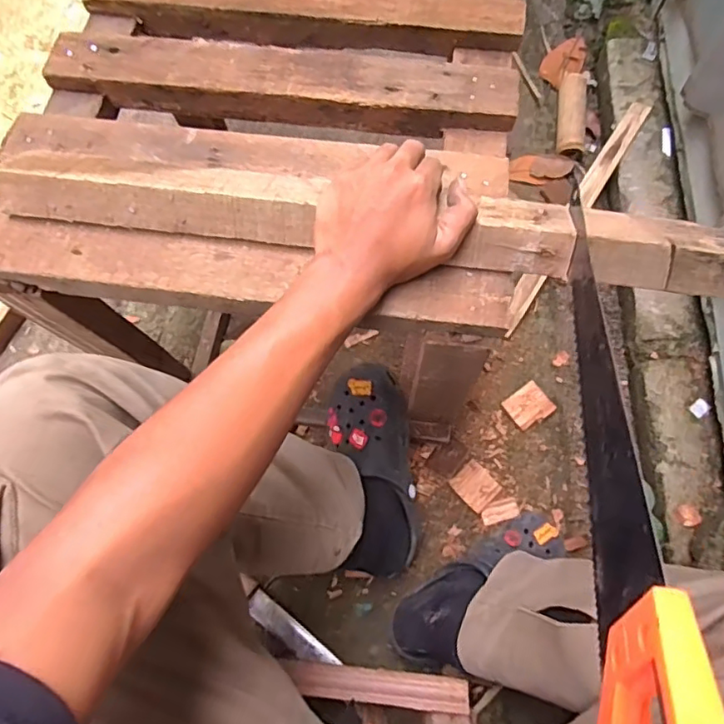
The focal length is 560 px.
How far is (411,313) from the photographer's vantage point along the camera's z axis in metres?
0.433

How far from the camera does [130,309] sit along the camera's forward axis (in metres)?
0.919

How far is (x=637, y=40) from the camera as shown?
3.201ft

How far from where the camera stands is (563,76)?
3.413ft

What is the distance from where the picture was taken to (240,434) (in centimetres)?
31.0

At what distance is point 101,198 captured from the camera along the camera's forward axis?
44.0 cm

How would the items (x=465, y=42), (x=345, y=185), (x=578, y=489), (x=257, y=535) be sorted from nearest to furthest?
(x=345, y=185) → (x=257, y=535) → (x=465, y=42) → (x=578, y=489)

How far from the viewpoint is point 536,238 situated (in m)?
0.409

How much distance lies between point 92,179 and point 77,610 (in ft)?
1.080

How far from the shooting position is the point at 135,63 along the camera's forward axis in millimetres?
532

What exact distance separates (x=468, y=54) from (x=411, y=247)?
29.2 centimetres

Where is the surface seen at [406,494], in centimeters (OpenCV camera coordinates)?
(5.4, 15.8, 68.5)

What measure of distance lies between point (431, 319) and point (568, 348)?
51.3 centimetres

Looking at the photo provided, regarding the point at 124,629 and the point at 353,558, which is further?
the point at 353,558

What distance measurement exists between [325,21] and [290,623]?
724 mm

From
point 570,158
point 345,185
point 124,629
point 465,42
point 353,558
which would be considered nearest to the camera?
point 124,629

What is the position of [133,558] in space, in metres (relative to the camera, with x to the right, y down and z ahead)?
(-0.104, 0.089, 0.263)

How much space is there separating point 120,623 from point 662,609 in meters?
0.230

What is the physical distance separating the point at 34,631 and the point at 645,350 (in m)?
0.816

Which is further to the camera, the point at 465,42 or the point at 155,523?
the point at 465,42

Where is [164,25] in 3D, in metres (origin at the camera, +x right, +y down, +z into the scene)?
(-0.213, -0.363, 0.575)

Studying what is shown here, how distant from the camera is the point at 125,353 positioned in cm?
64.1

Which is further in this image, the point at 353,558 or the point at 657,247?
the point at 353,558
